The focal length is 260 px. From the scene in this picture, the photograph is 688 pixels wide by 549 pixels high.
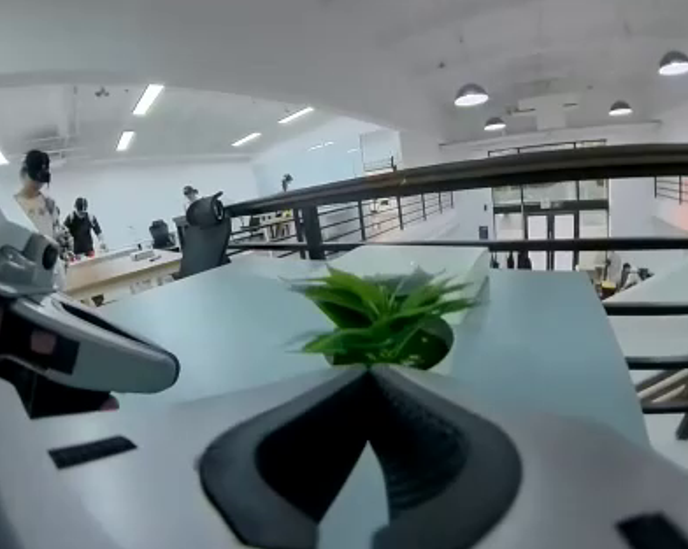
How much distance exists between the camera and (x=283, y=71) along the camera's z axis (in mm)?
2424

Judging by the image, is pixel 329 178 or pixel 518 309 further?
pixel 329 178

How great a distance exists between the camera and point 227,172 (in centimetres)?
660.6

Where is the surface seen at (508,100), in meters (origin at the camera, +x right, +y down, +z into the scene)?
(3.770, -3.967, 4.608)

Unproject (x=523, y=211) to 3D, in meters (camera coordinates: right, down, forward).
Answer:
(4.804, -1.598, 5.983)

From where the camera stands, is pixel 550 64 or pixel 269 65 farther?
pixel 550 64

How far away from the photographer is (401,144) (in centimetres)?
495.0

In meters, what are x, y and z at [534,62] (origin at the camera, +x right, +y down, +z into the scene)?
(3.673, -4.073, 3.357)

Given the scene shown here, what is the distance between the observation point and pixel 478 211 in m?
6.837

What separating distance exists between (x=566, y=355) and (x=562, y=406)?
8.7 centimetres

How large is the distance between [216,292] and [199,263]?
0.629 meters

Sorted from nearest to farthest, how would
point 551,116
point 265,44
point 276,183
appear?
1. point 265,44
2. point 551,116
3. point 276,183

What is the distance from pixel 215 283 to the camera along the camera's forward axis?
2.746 ft

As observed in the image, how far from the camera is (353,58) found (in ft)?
10.383

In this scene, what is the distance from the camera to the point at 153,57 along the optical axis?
1.458 metres

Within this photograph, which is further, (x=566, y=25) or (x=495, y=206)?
(x=495, y=206)

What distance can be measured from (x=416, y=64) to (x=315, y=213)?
4.992 meters

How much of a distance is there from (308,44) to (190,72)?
160.8 centimetres

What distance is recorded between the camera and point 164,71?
1570 millimetres

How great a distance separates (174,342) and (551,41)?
6.009 metres

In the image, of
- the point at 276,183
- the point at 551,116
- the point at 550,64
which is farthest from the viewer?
the point at 276,183

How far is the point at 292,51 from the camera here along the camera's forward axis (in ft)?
7.908

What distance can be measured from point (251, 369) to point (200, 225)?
118.3 centimetres
